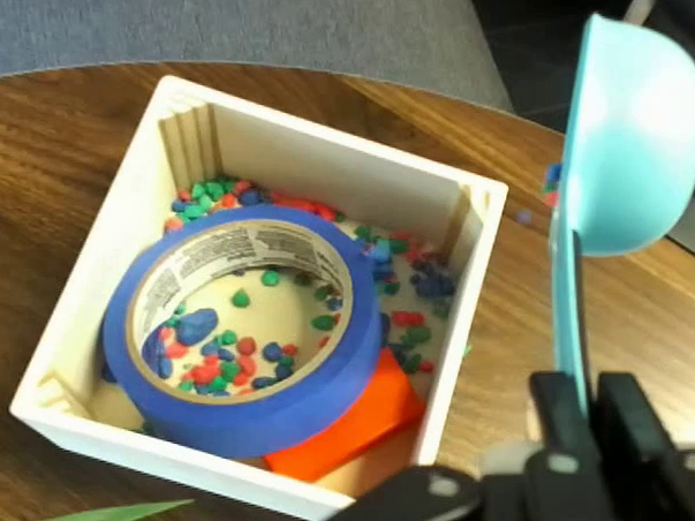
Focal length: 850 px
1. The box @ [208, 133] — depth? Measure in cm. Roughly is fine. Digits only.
32
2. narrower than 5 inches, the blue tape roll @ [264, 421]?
yes
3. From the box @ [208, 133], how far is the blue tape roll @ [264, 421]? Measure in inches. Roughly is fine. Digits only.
5
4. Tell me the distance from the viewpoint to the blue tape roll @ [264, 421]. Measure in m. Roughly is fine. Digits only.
0.28
